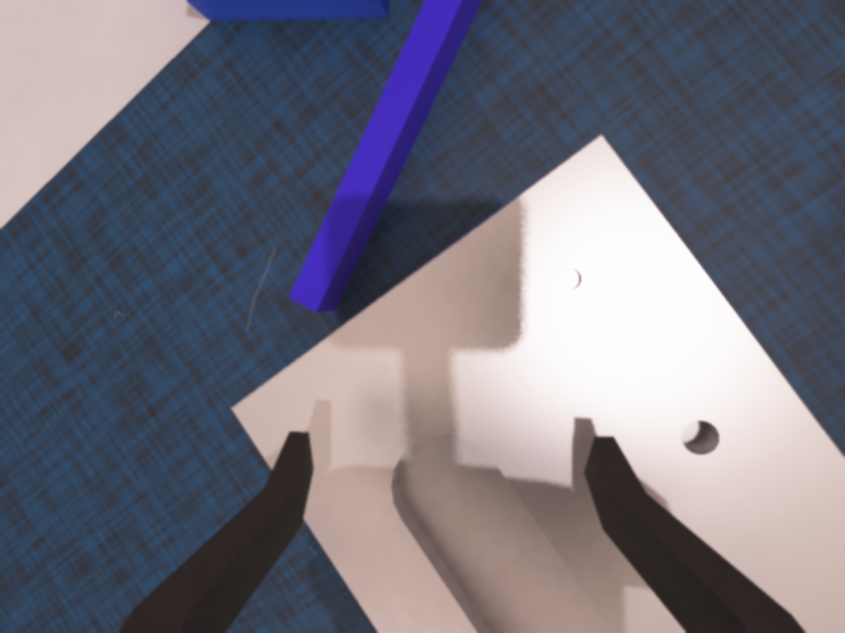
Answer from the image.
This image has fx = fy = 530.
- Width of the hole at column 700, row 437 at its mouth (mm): 9
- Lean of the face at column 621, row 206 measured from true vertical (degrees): 90
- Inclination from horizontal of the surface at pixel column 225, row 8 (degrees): 90
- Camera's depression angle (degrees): 78
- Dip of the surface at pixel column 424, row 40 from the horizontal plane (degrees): 0
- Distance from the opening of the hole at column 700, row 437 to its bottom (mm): 11
